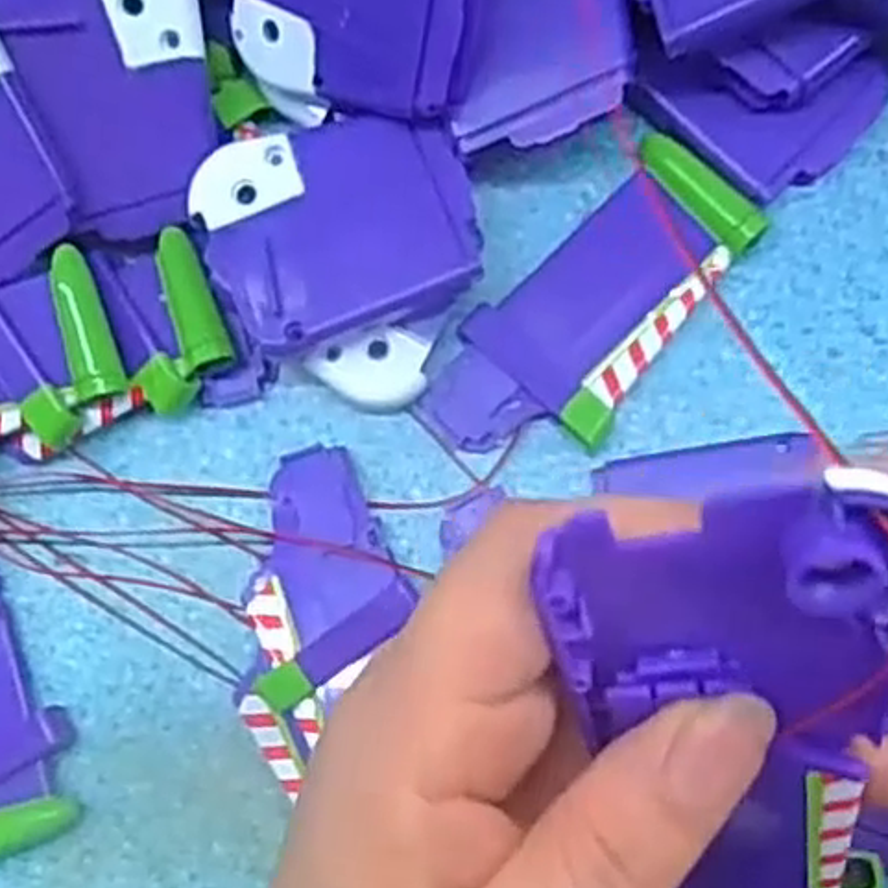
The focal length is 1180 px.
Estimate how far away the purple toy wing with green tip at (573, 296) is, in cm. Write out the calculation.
Opposite edges: (695, 152), (467, 453)
True size ≈ 9.3 cm
Size in pixels = √((695 − 467)² + (453 − 152)²) = 378 px
Depth = focal length × true size / size in pixels = 1180 × 9.3 / 378 = 29.0 cm
